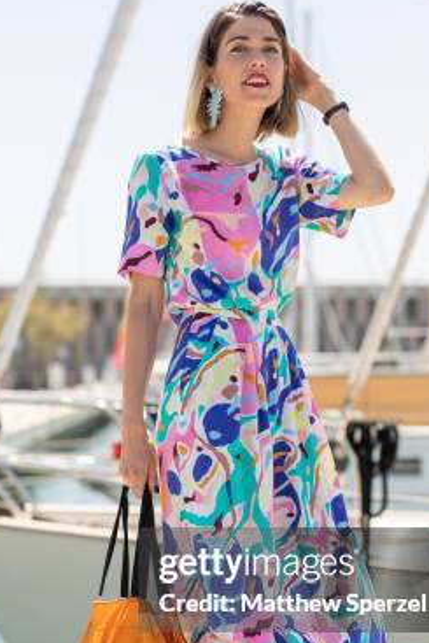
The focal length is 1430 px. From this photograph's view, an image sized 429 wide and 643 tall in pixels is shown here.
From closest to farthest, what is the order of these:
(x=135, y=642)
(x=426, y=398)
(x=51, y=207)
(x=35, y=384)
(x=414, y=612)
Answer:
(x=135, y=642) → (x=414, y=612) → (x=51, y=207) → (x=426, y=398) → (x=35, y=384)

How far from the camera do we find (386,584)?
19.1 feet

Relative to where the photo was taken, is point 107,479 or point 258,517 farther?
point 107,479

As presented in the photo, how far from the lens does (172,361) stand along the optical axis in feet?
9.68

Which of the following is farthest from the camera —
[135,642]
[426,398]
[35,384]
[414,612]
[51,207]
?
[35,384]

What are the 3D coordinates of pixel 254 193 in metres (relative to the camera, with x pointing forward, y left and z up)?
(2.97, -0.08, 0.26)

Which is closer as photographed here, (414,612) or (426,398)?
(414,612)

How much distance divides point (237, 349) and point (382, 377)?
9.79 metres

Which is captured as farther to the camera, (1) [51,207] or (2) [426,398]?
(2) [426,398]

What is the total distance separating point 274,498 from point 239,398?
0.73 ft

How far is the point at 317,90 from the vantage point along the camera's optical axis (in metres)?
3.12

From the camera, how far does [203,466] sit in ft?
9.41

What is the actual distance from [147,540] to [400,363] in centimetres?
1212

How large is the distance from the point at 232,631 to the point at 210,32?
49.0 inches

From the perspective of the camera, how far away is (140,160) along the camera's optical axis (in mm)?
2975

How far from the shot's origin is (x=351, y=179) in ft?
10.00

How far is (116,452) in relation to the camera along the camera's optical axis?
24.1ft

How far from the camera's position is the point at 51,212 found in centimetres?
707

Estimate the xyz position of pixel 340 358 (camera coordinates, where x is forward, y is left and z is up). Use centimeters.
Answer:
(1779, -156, -46)

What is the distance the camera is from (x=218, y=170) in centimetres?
297

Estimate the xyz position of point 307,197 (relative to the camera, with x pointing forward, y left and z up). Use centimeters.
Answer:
(306, -20, 26)

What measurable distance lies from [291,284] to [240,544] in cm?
56

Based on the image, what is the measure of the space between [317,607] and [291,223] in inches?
31.5
